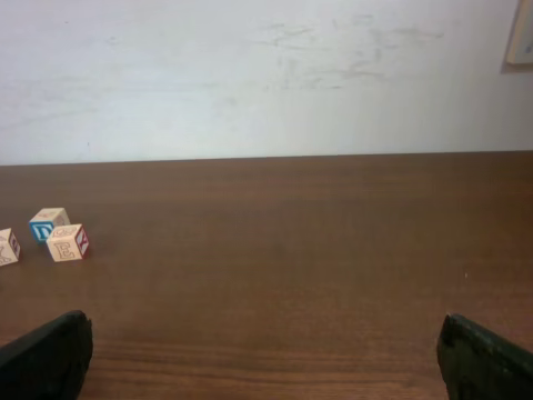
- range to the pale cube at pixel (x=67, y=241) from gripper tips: 37 centimeters
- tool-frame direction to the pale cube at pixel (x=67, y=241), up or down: down
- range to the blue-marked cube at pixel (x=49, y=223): 43 centimeters
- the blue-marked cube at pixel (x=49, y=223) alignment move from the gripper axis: left 26 centimeters, then down 13 centimeters
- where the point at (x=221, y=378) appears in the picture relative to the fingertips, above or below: below
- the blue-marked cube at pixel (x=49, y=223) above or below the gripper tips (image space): above
